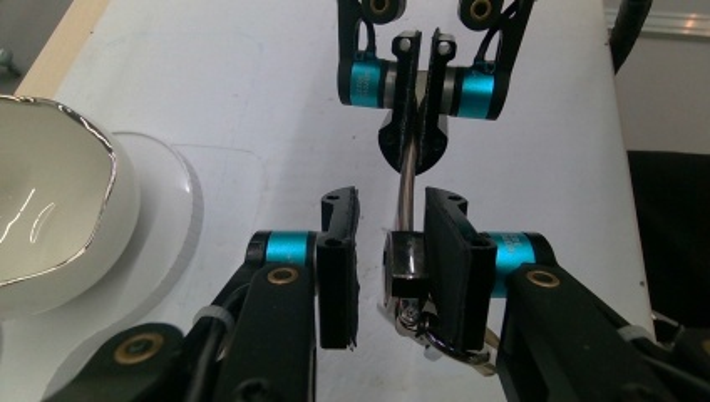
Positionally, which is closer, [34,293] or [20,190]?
[34,293]

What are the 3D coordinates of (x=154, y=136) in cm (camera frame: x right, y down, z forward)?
(-17.8, -5.7, 32.1)

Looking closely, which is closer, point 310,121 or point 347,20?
point 347,20

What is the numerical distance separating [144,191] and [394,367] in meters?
0.227

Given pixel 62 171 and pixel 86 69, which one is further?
pixel 86 69

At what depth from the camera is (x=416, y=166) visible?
97mm

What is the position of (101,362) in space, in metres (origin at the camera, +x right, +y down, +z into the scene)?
(-0.036, 0.023, 0.052)

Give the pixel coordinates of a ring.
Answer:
(444,344)

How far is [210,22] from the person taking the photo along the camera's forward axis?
0.371m

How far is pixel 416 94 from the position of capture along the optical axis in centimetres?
9.2

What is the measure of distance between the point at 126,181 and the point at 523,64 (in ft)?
1.034

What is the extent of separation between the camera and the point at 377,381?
0.225m

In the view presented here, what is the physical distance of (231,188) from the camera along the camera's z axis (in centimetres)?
29.0

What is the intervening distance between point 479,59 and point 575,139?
0.231 meters

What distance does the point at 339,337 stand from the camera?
0.266 feet

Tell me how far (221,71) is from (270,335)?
0.341m

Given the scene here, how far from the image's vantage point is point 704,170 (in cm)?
35.4

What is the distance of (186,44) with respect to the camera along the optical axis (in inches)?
14.27
